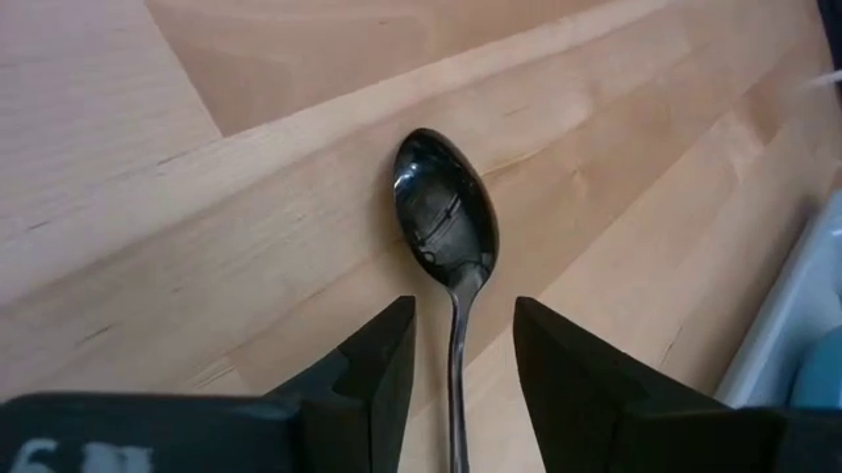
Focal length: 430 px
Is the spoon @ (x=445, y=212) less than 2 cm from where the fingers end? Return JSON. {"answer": false}
